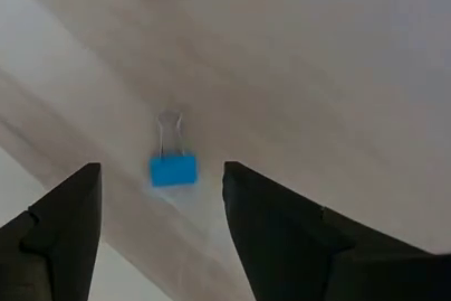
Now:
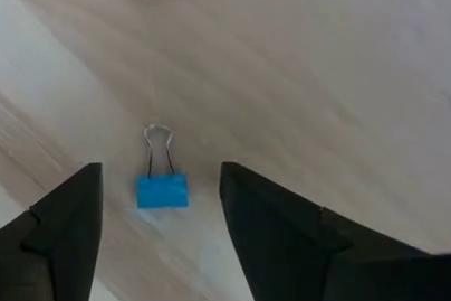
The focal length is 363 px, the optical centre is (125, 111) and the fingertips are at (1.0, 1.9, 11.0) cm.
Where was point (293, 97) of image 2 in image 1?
[292, 83]
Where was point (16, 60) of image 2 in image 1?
[33, 55]
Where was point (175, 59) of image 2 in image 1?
[180, 50]
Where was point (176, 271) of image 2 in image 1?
[188, 239]
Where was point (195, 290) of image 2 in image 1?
[205, 254]
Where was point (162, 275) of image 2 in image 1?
[175, 244]
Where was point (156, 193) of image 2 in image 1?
[169, 173]
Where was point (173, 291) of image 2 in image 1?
[186, 257]
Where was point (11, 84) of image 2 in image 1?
[30, 77]
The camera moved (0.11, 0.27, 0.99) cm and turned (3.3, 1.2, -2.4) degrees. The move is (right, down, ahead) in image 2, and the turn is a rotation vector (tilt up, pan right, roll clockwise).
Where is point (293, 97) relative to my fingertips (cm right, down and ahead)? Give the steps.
In image 1: (292, 83)
Lens distortion: small, but the shift is too small to rely on once the turn is undone
Depth by eye ≈ 10.5 cm
Right of the camera = (x − centre x) × depth / focal length = (293 − 125) × 10.5 / 363 = 4.9 cm
Down from the camera = (y − centre y) × depth / focal length = (97 − 111) × 10.5 / 363 = -0.4 cm
From the fingertips = (right, down, depth) − fingertips = (4.9, -0.4, 10.5) − (1.0, 1.9, 11.0) = (3.9, -2.3, -0.5) cm
Between the fingers? no
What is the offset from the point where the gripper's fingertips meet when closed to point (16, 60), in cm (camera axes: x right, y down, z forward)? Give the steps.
In image 1: (33, 55)
Lens distortion: small
Corrected for the turn = (33, 55) rotated by (-3.3, -1.2, 2.4) degrees = (28, 72)
Disparity in x = 28 − 16 = 12 px
Pixels from centre = 28 − 125 = -97 px
Depth = (focal length × move right − pixels from centre × move ahead) / disparity = (363 × 0.11 − (-97) × 0.99) / 12 = (39.93 − (-96.03)) / 12 = 135.96 / 12 = 11.3 cm
Right of the camera = (x − centre x) × depth / focal length = (16 − 125) × 11.3 / 363 = -3.4 cm
Down from the camera = (y − centre y) × depth / focal length = (60 − 111) × 11.3 / 363 = -1.6 cm
From the fingertips = (right, down, depth) − fingertips = (-3.4, -1.6, 11.3) − (1.0, 1.9, 11.0) = (-4.4, -3.5, 0.3) cm
Between the fingers? no
